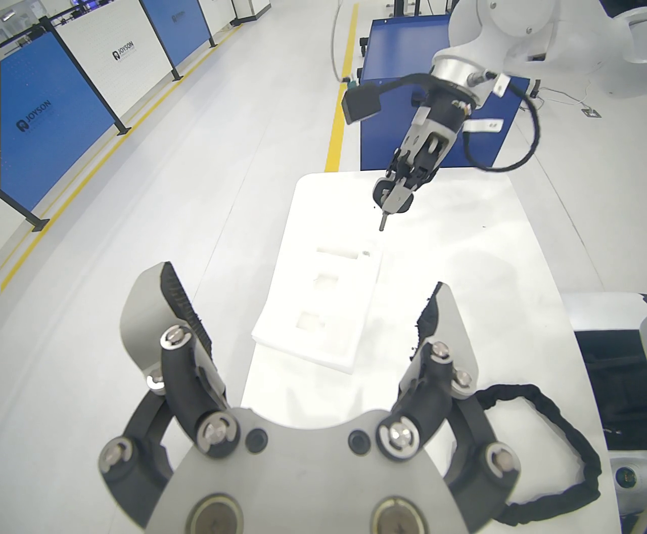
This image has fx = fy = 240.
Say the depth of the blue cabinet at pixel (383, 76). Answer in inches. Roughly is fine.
24 in

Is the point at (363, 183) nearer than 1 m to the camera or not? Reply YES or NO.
YES

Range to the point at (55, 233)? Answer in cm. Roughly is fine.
191 cm

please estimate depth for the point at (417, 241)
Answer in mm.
571 mm

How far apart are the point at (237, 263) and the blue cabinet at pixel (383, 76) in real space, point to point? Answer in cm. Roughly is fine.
111 cm

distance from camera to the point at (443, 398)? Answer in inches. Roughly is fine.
3 in

